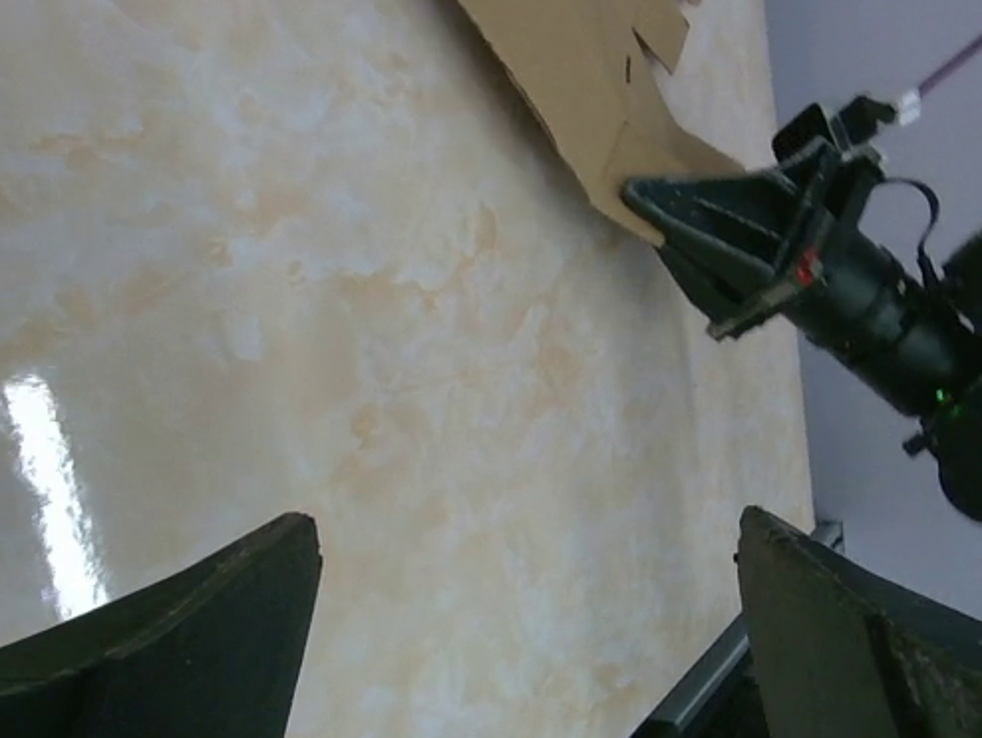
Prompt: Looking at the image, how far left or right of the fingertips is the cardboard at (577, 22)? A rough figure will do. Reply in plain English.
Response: Something like 2 cm right.

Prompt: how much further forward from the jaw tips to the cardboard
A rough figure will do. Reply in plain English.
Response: About 29 cm along the axis.

